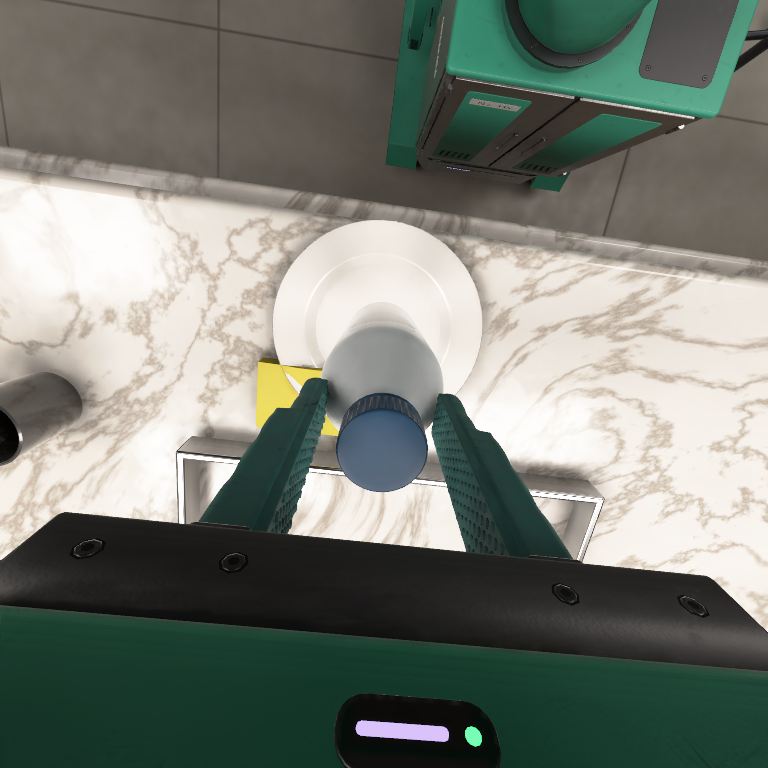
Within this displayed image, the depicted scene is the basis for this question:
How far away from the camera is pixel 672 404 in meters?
0.543

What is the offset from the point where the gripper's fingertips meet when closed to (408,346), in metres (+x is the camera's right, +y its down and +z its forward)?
(0.014, -0.031, -0.009)

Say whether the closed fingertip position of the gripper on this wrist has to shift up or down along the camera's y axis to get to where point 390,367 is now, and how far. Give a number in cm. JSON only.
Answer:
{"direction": "up", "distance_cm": 2.0}

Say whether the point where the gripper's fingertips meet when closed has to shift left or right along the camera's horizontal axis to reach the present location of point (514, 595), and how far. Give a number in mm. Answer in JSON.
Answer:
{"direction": "right", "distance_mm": 24}

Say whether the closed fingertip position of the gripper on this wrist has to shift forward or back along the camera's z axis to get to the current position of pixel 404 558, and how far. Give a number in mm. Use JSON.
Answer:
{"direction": "back", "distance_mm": 135}

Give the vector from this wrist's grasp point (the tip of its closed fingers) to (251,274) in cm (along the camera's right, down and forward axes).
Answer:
(-16.0, -14.6, 27.1)

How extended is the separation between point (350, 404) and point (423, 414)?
0.119 ft

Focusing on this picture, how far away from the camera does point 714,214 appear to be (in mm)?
1327

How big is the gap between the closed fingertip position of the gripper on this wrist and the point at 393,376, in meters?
0.034

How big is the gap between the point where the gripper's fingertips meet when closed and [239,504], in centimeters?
11.7

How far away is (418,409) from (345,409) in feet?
0.110

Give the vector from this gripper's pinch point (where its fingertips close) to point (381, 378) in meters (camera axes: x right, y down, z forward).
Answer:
(0.001, -0.015, -0.032)

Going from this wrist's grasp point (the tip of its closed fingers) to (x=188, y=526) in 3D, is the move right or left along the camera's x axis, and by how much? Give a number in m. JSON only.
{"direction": "left", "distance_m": 0.035}

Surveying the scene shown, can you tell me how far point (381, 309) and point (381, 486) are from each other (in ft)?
0.605

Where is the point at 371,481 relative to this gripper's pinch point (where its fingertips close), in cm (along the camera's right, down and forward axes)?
(-0.3, 2.4, -6.2)

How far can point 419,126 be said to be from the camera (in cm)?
94.1

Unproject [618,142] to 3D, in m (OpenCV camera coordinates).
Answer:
(0.430, -0.442, 0.717)

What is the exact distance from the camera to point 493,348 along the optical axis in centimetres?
51.3

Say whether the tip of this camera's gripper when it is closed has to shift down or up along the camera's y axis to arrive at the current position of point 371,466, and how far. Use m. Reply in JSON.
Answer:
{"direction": "down", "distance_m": 0.018}

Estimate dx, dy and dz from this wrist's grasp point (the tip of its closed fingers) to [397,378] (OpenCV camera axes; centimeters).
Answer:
(0.8, -1.5, -3.0)
